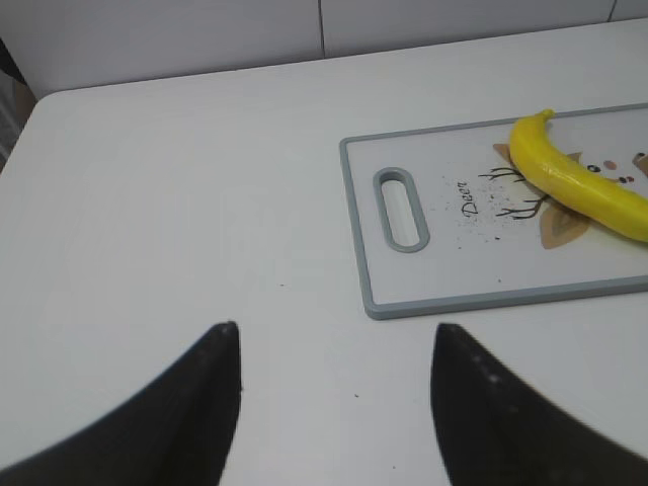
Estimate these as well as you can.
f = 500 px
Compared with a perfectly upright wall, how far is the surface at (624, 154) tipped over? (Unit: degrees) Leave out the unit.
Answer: 89
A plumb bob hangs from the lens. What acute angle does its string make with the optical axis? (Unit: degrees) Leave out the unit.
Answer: 40
